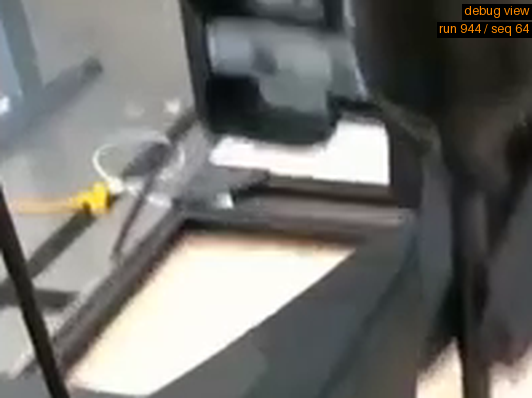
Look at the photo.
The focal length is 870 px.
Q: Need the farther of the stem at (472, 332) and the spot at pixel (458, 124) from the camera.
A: the stem at (472, 332)
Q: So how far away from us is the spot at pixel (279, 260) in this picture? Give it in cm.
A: 69.6 centimetres
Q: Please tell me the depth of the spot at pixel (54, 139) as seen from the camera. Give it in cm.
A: 290.0 centimetres
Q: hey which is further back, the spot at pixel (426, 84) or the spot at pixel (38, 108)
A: the spot at pixel (38, 108)
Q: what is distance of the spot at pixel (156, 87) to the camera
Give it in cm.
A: 315.3 centimetres
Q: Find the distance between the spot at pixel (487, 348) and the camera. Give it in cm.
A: 13.2 centimetres
